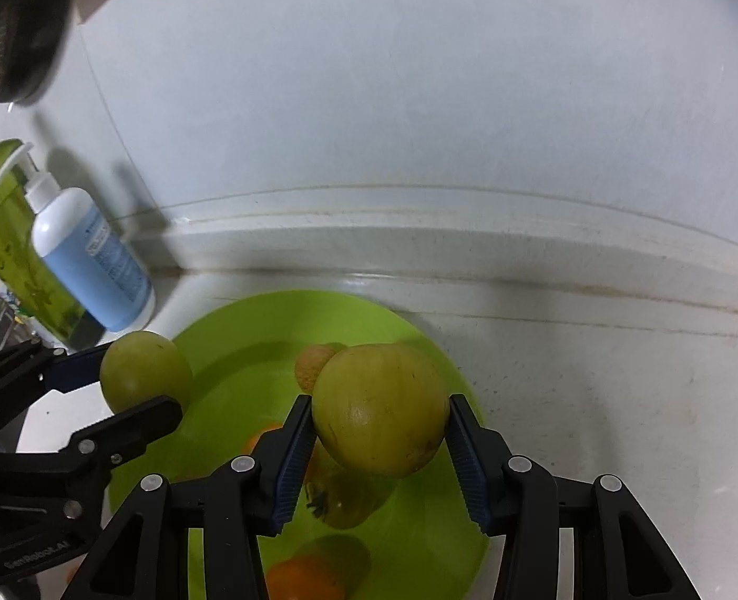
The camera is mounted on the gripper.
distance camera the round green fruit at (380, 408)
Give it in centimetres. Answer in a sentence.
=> The round green fruit at (380, 408) has a depth from the camera of 9.4cm.
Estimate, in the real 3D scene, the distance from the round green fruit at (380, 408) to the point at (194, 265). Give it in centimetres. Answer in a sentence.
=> Taking depth into account, the round green fruit at (380, 408) and the point at (194, 265) are 23.5cm apart.
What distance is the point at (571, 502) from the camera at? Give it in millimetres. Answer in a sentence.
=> The point at (571, 502) appears at a camera distance of 59mm.
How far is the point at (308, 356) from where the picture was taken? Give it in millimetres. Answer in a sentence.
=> The camera is separated from the point at (308, 356) by 159mm.
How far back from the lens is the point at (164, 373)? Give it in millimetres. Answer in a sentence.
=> Relative to the camera, the point at (164, 373) sits at a depth of 125mm.
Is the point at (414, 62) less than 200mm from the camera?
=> Yep
